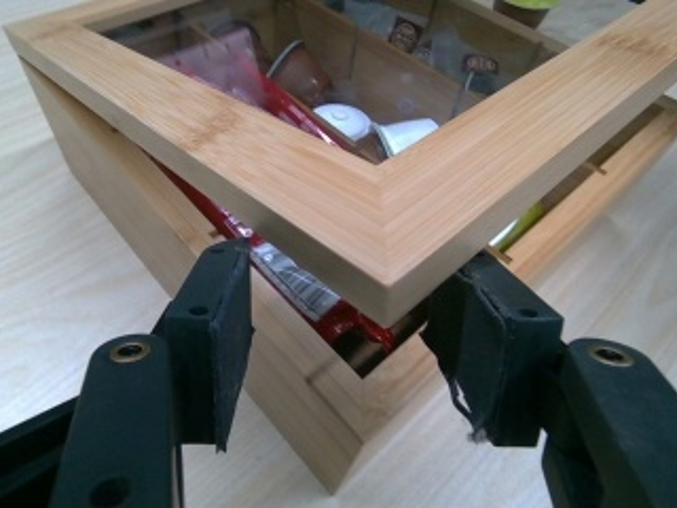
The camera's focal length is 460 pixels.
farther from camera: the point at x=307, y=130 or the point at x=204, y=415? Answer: point at x=307, y=130
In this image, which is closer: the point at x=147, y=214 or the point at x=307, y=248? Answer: point at x=307, y=248
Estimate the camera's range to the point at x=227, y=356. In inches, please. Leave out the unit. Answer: 3.0
